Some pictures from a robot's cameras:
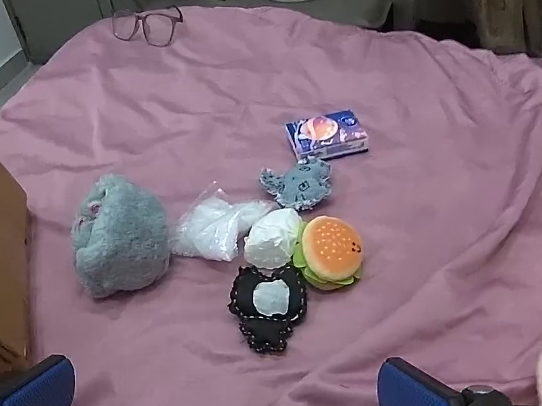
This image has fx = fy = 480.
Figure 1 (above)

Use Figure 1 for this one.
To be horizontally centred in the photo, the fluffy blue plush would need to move right.
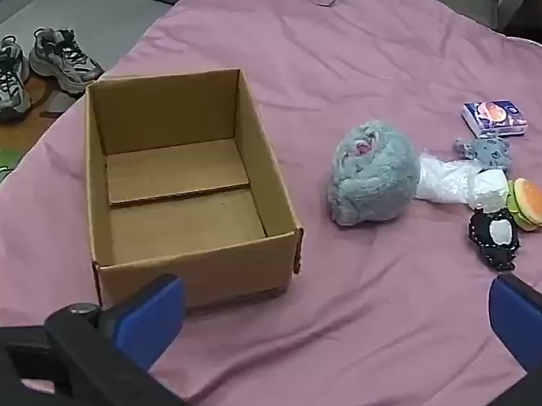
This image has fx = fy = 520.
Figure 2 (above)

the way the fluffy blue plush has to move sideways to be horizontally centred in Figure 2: left.
